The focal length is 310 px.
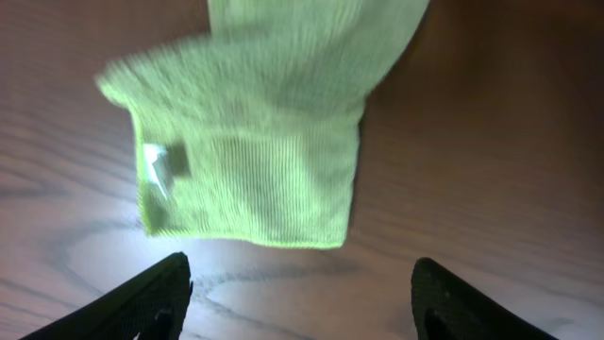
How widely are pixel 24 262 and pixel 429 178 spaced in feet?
0.876

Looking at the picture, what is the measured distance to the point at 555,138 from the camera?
193 mm

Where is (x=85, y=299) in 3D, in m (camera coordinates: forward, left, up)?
(0.202, 0.143, -0.088)

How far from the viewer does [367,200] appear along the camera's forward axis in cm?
19.6

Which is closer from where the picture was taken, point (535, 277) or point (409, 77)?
point (409, 77)

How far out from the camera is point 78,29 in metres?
0.174

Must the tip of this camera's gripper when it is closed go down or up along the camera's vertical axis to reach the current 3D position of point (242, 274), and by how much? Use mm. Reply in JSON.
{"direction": "down", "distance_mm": 35}

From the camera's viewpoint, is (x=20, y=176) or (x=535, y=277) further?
(x=535, y=277)

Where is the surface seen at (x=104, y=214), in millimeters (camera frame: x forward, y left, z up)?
(192, 123, -29)

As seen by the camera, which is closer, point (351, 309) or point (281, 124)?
point (281, 124)

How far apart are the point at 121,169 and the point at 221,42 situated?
0.321 ft

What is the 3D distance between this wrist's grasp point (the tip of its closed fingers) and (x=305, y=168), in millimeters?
101

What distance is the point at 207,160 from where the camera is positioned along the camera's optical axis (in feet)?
0.609

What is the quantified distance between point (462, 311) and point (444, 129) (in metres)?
0.147

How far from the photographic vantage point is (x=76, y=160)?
0.610 feet

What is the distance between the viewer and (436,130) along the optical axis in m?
0.190

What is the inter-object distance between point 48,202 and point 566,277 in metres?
0.347

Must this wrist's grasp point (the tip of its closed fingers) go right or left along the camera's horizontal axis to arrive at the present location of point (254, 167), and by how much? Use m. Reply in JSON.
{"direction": "left", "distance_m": 0.027}

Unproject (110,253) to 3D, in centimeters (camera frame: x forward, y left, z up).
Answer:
(19.7, 12.2, -5.5)

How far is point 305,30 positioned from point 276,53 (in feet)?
0.070

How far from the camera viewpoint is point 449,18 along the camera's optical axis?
179 millimetres

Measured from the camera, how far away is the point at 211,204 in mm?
190

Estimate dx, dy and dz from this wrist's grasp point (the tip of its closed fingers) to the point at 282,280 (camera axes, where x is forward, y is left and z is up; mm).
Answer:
(109, 11, -39)

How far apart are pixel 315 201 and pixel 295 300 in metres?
0.071

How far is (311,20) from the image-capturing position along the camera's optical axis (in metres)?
0.176
